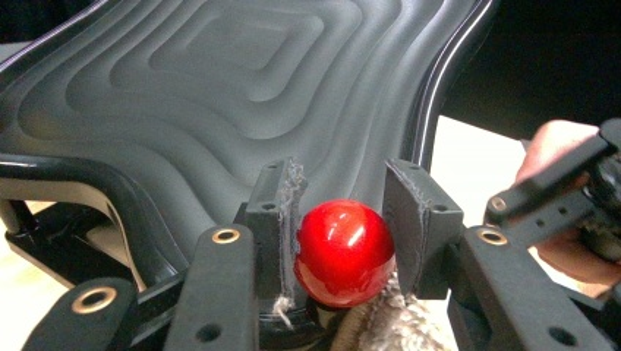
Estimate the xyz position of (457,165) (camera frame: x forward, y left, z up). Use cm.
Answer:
(42.2, -19.5, 1.3)

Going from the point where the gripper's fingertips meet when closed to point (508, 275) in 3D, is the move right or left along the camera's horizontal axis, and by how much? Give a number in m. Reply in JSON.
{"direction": "right", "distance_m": 0.027}

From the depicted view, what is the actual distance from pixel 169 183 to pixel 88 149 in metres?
0.059

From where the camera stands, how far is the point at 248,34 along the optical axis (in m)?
0.231

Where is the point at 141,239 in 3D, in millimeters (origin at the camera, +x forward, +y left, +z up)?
(139, 75, -28)

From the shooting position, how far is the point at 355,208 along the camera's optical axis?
90 millimetres

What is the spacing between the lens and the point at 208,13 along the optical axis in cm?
24.5

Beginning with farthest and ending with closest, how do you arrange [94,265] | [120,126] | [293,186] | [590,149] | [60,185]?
[94,265] → [120,126] → [60,185] → [590,149] → [293,186]

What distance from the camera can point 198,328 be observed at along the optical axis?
1.91 inches

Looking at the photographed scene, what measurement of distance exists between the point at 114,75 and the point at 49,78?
4.6 centimetres

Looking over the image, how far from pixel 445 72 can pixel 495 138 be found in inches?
15.22

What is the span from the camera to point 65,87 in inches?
8.33

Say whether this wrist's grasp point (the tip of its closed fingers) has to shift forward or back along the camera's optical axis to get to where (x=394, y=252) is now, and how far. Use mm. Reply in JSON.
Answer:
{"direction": "back", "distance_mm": 22}

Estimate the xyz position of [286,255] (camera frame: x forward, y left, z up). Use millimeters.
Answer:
(81, 6, -20)

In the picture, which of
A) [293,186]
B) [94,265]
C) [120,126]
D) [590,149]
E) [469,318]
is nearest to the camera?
[469,318]

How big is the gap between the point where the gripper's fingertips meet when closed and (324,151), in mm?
68

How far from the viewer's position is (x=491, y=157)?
45.3cm

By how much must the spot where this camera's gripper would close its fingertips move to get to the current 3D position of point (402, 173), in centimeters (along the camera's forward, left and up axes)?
(-2.1, -1.7, 0.8)

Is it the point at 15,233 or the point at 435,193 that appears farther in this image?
the point at 15,233

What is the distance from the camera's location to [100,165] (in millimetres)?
161

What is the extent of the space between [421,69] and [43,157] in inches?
8.60

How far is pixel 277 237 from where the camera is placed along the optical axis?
0.244 ft

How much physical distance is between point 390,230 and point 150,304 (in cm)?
6.4

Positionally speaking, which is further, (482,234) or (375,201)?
(375,201)

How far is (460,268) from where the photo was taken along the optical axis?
0.069 meters

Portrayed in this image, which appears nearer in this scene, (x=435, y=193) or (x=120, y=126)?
(x=435, y=193)

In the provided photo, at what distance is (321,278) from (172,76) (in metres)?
0.186
